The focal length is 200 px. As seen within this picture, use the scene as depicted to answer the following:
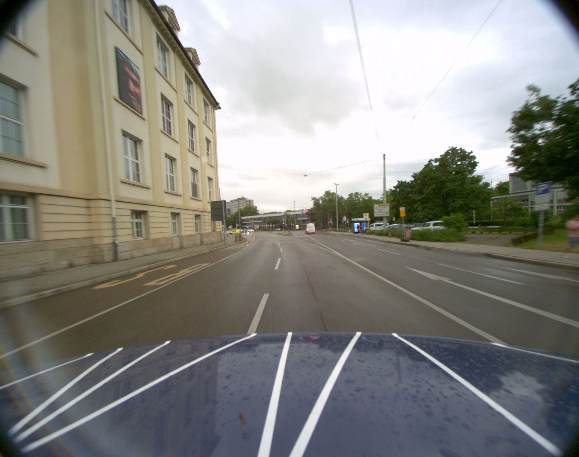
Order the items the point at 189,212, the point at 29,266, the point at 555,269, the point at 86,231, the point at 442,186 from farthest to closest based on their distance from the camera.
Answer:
the point at 442,186 > the point at 189,212 > the point at 86,231 > the point at 29,266 > the point at 555,269

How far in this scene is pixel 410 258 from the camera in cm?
1026

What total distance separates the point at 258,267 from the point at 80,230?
9.09 m

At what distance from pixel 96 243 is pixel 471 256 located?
19.1m

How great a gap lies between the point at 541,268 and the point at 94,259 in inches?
765

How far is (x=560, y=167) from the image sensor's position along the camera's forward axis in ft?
46.1

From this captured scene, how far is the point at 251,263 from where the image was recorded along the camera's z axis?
1038cm

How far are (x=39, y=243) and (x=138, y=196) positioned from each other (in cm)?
556

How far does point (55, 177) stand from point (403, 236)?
85.1 ft

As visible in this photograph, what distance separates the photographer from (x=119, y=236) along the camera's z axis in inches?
455

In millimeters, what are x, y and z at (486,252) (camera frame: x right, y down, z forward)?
(9911, 1110, 10276)

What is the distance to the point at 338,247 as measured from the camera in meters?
16.4

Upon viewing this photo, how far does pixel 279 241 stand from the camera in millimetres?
26799

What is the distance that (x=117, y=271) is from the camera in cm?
891

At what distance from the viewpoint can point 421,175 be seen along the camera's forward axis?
48931 mm

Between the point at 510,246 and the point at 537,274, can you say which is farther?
the point at 510,246

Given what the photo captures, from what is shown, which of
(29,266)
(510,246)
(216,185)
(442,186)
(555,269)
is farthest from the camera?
(442,186)

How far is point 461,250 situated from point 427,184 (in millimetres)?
48452

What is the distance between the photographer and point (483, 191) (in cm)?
4164

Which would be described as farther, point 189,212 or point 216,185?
point 216,185

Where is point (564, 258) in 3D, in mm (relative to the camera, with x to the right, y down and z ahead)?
(10499, 1050, 7799)

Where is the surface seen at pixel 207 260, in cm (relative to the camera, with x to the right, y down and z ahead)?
(-506, 181, 1244)

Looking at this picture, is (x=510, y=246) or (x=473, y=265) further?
(x=510, y=246)
